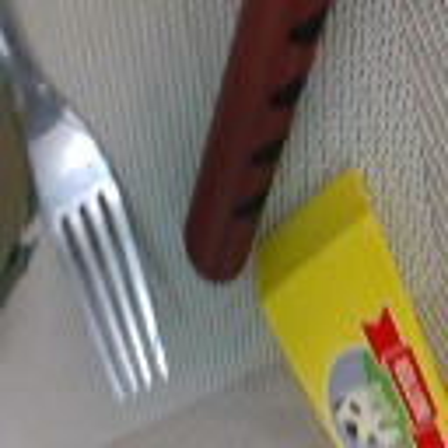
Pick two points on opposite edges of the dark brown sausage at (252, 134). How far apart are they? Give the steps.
Actual size ≈ 1.7 cm
Opposite edges: (213, 122), (280, 143)
Size in the image = √((280 − 213)² + (143 − 122)²) = 70 px
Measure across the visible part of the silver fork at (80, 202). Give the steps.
Actual size ≈ 2.3 cm
Opposite edges: (48, 215), (116, 188)
Size in the image = √((116 − 48)² + (215 − 188)²) = 73 px
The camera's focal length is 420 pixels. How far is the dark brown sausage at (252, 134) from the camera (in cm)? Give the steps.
Distance from the camera = focal length × actual size ÷ size in the image = 420 × 1.7 ÷ 70 = 10.2 cm
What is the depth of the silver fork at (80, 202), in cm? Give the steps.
Distance from the camera = focal length × actual size ÷ size in the image = 420 × 2.3 ÷ 73 = 13.2 cm
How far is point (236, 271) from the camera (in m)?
0.12
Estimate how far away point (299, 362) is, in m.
0.13
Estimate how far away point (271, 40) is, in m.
0.09
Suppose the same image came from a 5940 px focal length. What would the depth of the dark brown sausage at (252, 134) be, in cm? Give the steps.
Distance from the camera = focal length × actual size ÷ size in the image = 5940 × 1.7 ÷ 70 = 144.3 cm
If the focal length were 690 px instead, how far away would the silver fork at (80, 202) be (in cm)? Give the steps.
Distance from the camera = focal length × actual size ÷ size in the image = 690 × 2.3 ÷ 73 = 21.7 cm
